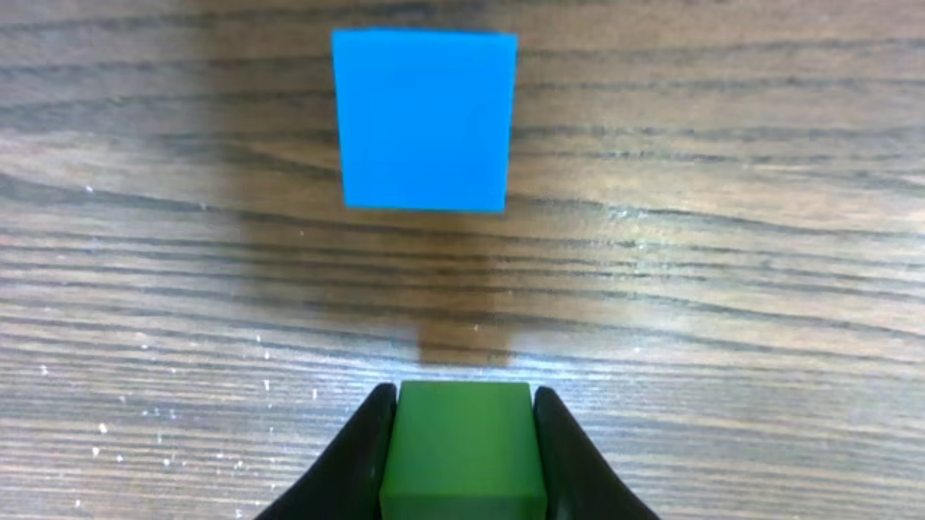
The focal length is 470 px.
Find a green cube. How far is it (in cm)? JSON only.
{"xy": [464, 468], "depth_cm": 7.6}
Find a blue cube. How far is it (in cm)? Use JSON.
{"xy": [422, 80], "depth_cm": 6.8}
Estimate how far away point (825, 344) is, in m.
0.120
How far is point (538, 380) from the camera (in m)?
0.126
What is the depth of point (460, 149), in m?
0.072
